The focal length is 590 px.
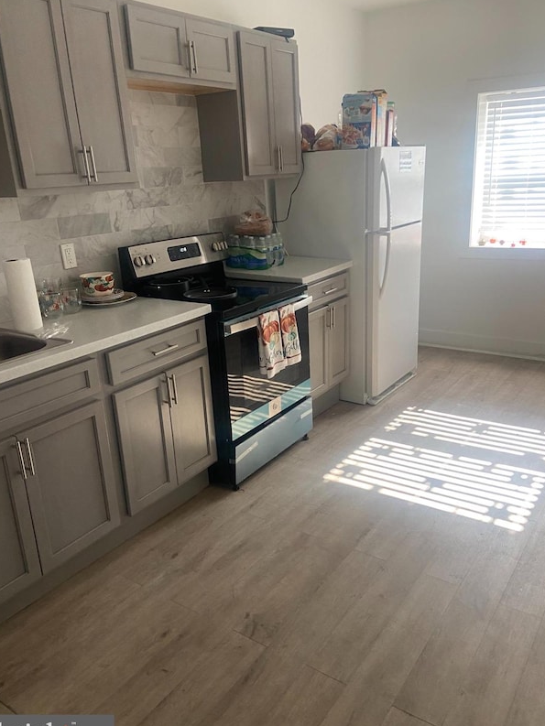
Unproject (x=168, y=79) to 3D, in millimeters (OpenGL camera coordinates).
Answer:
(-464, 1273, -2669)

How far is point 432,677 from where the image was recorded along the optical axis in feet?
5.80

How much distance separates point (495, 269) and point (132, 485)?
11.0 feet

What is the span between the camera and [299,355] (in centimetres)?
308

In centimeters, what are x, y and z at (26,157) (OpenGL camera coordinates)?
(-89, 74, -216)

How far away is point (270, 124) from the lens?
10.9 feet

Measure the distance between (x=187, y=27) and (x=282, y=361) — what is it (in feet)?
5.24

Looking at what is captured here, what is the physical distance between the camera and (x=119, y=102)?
2455mm

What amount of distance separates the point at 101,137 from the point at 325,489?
184 centimetres

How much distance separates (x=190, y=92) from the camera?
317 centimetres

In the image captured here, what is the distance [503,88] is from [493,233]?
1026mm

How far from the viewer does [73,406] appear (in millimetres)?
2103

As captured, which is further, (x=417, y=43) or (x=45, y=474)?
(x=417, y=43)

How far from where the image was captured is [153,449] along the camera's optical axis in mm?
2470

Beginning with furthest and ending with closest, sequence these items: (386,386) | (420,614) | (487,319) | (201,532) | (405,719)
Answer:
1. (487,319)
2. (386,386)
3. (201,532)
4. (420,614)
5. (405,719)

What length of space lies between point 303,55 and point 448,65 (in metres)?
1.16

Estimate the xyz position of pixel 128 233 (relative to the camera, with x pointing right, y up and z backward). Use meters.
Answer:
(-0.73, 0.65, -3.01)

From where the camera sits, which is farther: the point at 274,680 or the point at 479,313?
the point at 479,313

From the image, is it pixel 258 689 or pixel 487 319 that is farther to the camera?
pixel 487 319

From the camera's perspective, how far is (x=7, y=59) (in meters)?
2.04

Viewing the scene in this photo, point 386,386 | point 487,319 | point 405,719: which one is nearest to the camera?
point 405,719

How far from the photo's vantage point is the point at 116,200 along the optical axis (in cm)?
291

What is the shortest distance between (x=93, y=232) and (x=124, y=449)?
1113 millimetres
